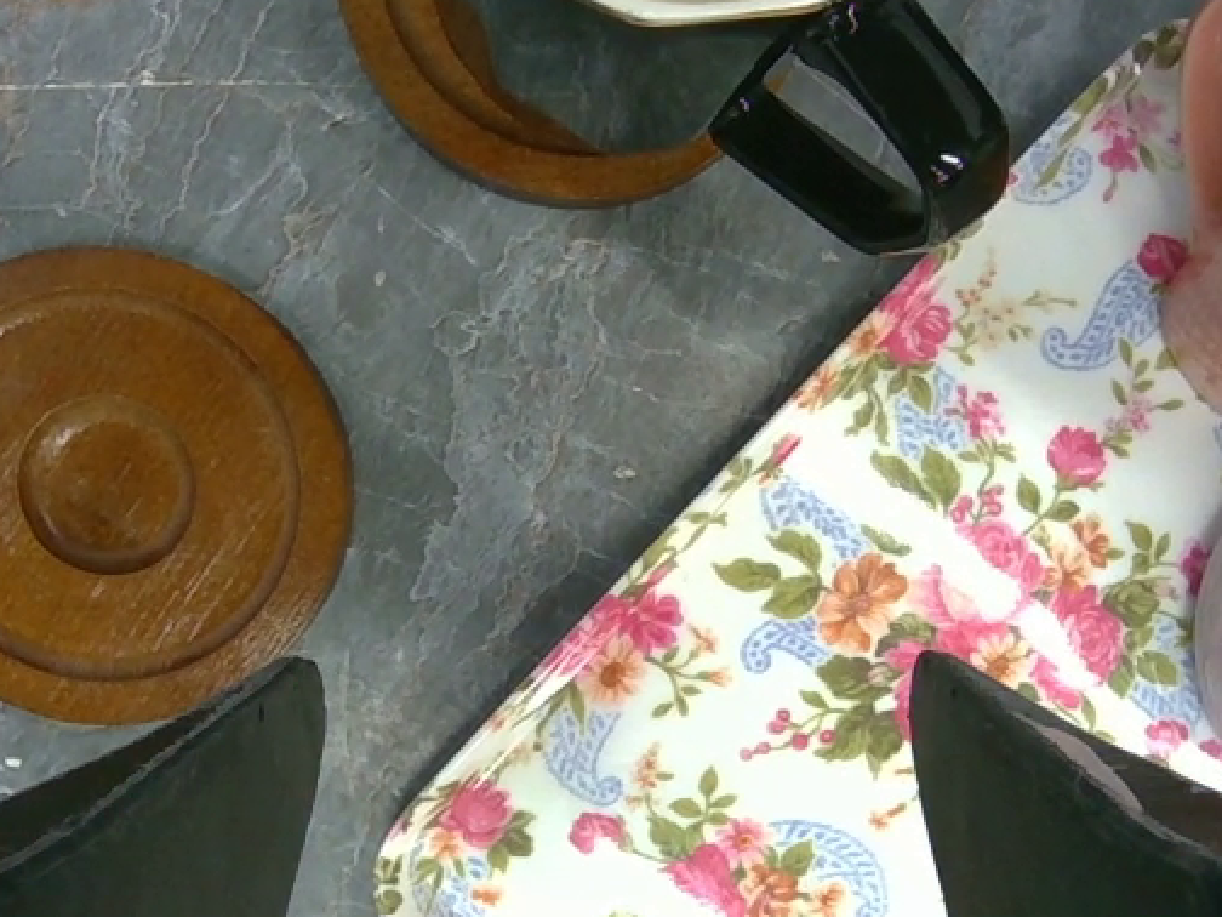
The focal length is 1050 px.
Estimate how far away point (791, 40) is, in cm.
14.8
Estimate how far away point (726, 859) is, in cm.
26.8
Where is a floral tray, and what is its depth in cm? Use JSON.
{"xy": [655, 872], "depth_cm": 26.7}
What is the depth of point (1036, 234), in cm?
25.9
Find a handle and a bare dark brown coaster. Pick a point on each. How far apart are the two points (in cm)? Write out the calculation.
Handle: pixel (869, 42), depth ≈ 14.7 cm
Bare dark brown coaster: pixel (105, 462), depth ≈ 24.3 cm
Difference in the image plane ≈ 16.4 cm
Depth difference = 24.3 - 14.7 = 9.6 cm
Distance = √(difference in the image plane² + depth difference²) = √(16.4² + 9.6²) = 19.0 cm
